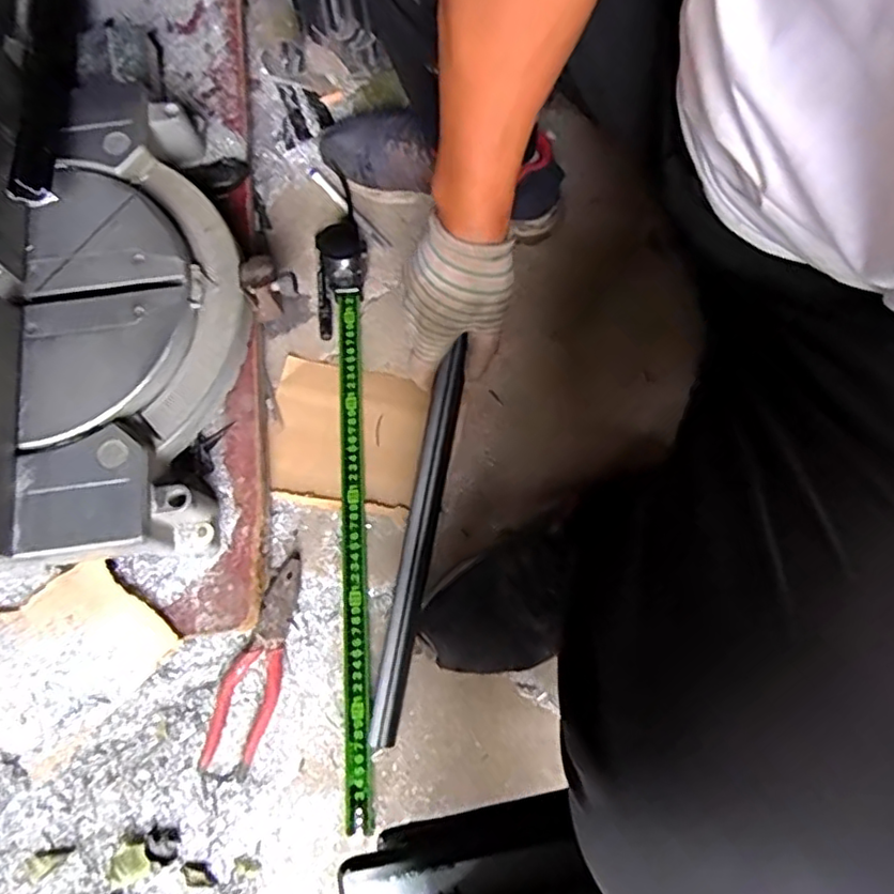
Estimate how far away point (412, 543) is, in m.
0.568
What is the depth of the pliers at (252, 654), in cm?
60.6
